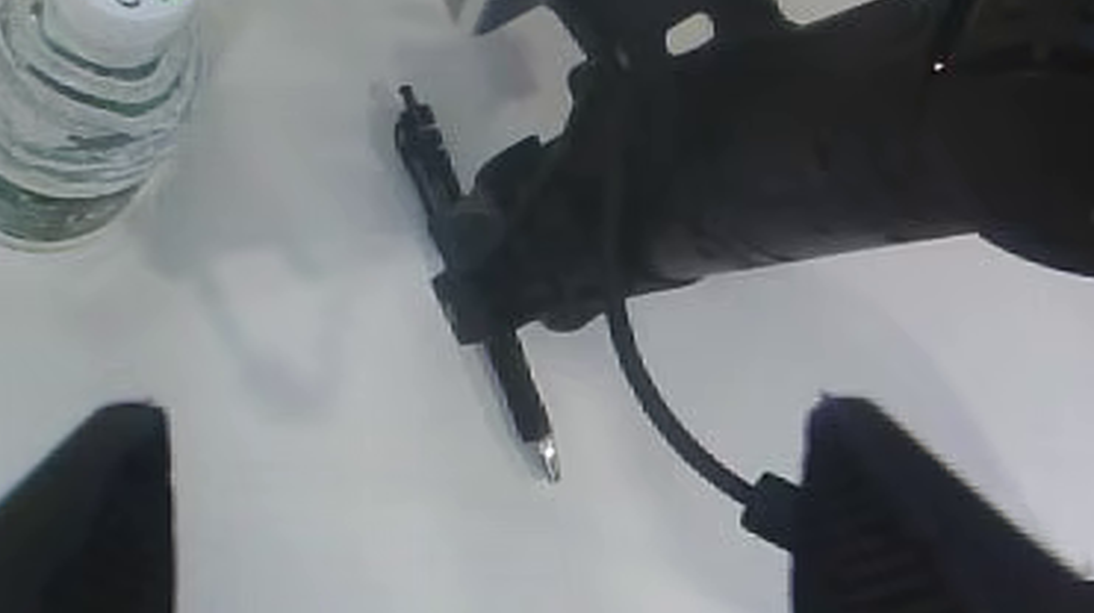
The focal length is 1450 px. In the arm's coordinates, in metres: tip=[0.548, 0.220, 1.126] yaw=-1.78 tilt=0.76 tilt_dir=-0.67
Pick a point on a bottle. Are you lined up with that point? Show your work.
Bottle: at (78, 69)
Spot straight below the gripper: (10, 552)
Offset right in the image: about -0.012 m (measured parallel to the ground, though from here the point appears right of the landing spot)
Offset up in the image: about 0.103 m
Image right, in the arm's axes = (cos(yaw), sin(yaw)) = (cos(-1.78), sin(-1.78)) = (-0.208, -0.978)
Image up, in the arm's axes = (-sin(yaw), cos(yaw)) = (0.978, -0.208)
Move = offset right * image right + offset up * image up = -0.012 * (-0.208, -0.978) + 0.103 * (0.978, -0.208) = (0.103, -0.010) m
Target = tip + move = (0.548, 0.220) + (0.103, -0.010) = (0.651, 0.210) m
Length of the move = sqrt(0.103^2 + (-0.010)^2) = 0.103 m
Lined up (within 0.02 m)? 0.103 >= 0.02, so no
